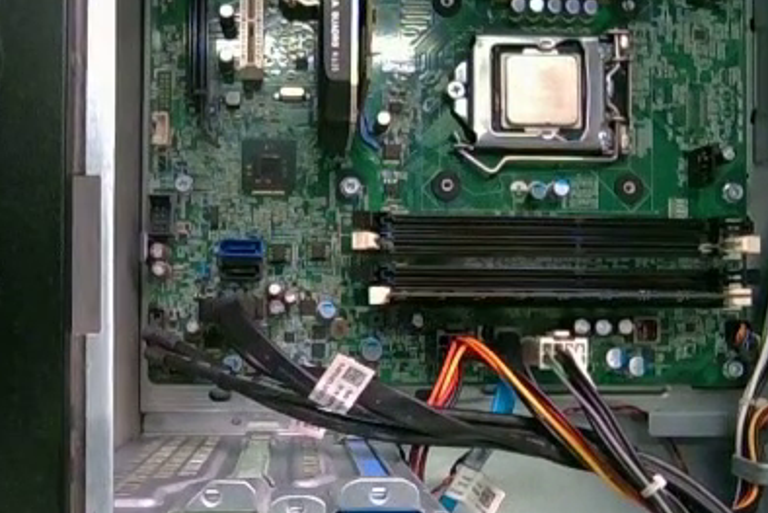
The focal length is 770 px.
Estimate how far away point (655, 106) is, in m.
0.315
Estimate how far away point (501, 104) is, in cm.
30.8
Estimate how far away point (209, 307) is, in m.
0.272
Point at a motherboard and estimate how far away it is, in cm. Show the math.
Position in the image: (449, 77)
Endpoints: (149, 119), (747, 119)
Size in the image = 747 - 149 = 598 px
True size ~ 24.5 cm
Distance = focal length * true size / size in the image = 770 * 24.5 / 598 = 31.5 cm
